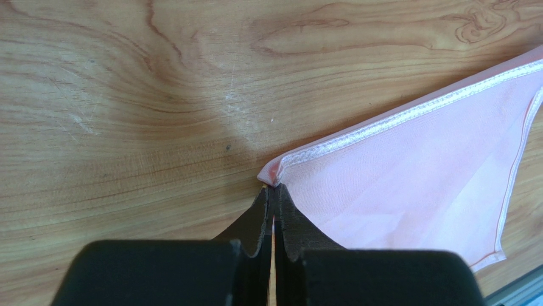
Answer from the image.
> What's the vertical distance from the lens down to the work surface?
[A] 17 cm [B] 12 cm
B
